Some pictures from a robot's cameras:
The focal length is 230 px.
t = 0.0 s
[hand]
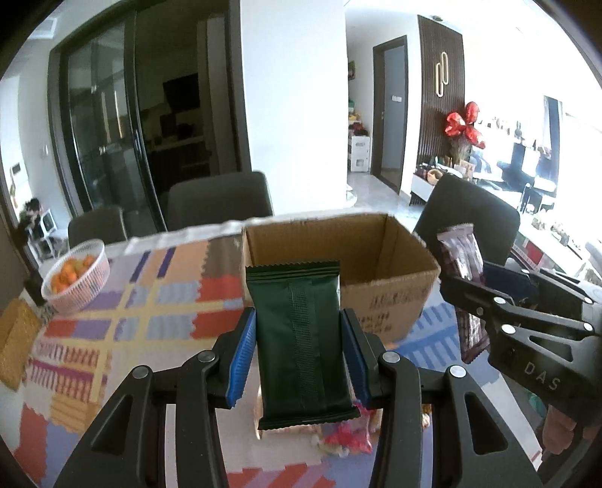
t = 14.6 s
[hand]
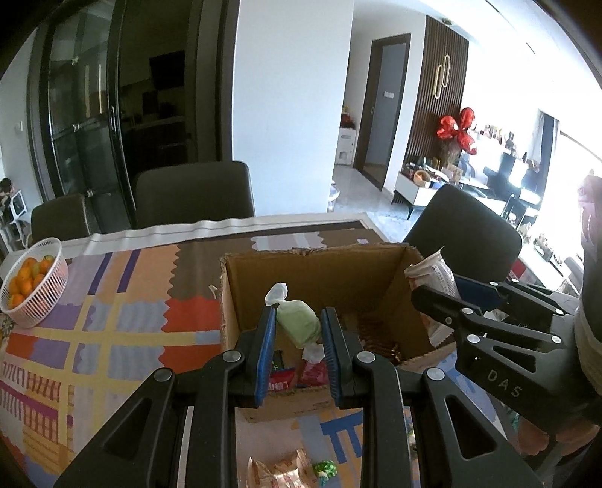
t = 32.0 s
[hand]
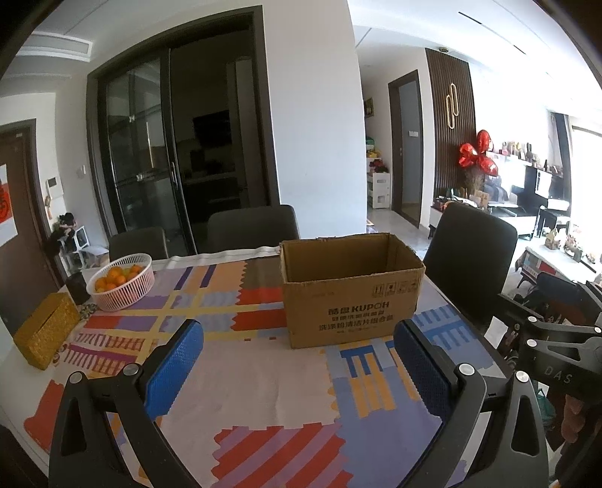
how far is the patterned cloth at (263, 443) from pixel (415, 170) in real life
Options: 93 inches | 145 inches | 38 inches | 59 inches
145 inches
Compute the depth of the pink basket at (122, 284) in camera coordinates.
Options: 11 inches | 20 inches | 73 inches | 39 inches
20 inches
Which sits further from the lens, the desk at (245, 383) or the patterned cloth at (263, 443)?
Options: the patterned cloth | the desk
the desk
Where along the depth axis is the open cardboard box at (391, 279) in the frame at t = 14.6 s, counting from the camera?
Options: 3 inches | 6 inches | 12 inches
12 inches
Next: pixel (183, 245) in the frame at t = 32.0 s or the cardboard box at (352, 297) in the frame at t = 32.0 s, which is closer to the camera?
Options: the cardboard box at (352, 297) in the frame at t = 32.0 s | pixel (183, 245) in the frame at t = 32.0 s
the cardboard box at (352, 297) in the frame at t = 32.0 s
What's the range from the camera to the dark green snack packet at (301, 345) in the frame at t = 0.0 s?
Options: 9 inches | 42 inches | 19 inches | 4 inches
4 inches
